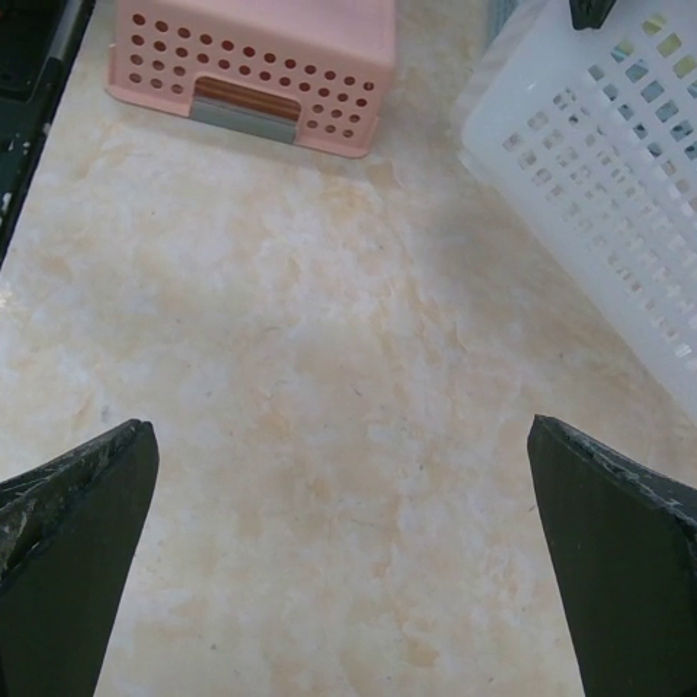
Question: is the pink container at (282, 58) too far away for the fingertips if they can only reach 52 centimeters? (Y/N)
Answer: N

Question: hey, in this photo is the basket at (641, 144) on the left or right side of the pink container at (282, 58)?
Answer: right

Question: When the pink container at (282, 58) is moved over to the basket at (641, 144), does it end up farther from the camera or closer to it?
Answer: closer

